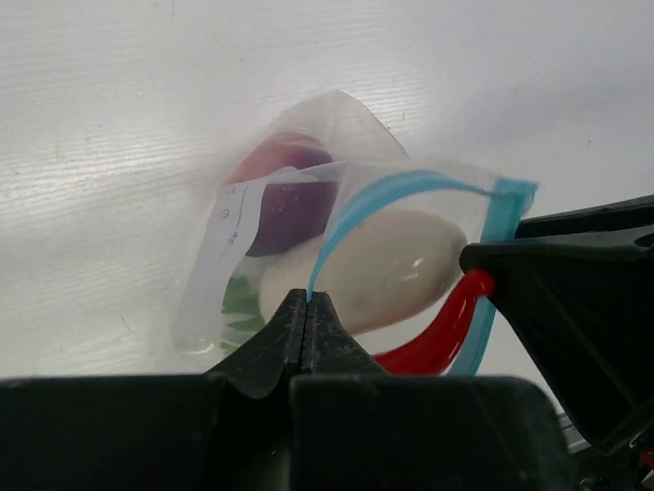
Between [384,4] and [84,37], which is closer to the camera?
[84,37]

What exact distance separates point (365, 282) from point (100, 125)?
0.636 feet

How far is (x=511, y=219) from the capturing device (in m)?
0.16

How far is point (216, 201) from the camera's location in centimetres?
28.0

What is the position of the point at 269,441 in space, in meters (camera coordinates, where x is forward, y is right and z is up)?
(0.053, -0.007, -0.025)

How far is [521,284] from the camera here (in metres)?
0.14

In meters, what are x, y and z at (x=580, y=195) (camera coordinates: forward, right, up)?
(0.353, 0.214, 0.043)

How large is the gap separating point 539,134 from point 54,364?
15.46 inches

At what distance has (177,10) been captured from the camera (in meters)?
0.26

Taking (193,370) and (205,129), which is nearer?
(205,129)

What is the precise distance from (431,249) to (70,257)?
22.5cm

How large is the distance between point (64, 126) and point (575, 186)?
14.98 inches

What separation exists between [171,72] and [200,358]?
0.19 m

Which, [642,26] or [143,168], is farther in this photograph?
[642,26]

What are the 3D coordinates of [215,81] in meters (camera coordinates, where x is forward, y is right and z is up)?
(0.273, -0.072, 0.106)

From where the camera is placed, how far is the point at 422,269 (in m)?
0.19

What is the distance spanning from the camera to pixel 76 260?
26.7 cm

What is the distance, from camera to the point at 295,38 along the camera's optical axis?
28.1 centimetres

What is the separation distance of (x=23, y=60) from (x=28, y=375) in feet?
0.64

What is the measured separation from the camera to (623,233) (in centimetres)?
11.4

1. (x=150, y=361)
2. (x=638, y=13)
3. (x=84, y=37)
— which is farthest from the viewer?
(x=638, y=13)

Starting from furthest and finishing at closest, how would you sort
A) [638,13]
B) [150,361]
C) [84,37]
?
1. [638,13]
2. [150,361]
3. [84,37]

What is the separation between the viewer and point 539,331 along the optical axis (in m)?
0.14
